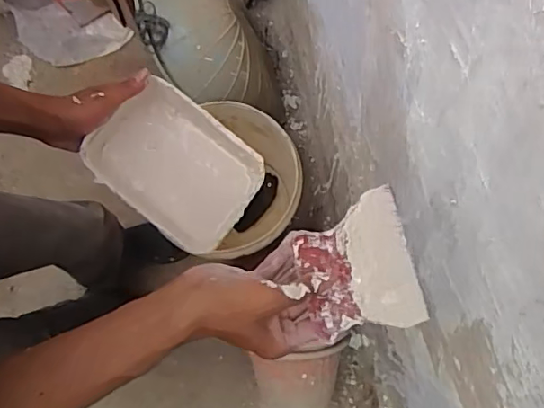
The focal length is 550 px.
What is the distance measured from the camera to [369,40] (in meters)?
0.706

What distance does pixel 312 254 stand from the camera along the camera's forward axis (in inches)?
17.74

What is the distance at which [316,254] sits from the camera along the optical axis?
451 millimetres

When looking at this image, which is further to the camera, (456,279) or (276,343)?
(456,279)

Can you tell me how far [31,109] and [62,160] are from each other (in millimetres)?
1102

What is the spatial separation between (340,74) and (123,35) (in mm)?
876

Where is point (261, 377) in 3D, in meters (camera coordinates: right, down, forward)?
(-0.024, 0.390, 1.229)

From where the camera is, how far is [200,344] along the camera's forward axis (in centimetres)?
142.4

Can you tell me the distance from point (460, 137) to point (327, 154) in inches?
37.72

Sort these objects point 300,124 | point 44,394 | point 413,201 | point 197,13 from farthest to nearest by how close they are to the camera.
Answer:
point 300,124
point 197,13
point 413,201
point 44,394

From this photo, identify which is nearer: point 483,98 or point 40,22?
point 483,98

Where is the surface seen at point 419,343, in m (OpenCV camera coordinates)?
(0.226, 0.214, 0.838)

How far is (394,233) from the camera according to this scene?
47.8cm

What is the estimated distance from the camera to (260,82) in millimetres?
1318

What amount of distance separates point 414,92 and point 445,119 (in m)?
0.072

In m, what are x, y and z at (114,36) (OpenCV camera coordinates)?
(-0.452, -0.481, 1.573)

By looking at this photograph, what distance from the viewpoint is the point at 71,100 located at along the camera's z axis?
1.801 ft

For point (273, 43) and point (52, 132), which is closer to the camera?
point (52, 132)

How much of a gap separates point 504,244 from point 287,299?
0.597 ft

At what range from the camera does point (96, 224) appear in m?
0.928

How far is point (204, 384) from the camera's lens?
1408mm

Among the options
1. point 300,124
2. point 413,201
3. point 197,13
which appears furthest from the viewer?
point 300,124

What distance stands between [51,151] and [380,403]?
1118mm
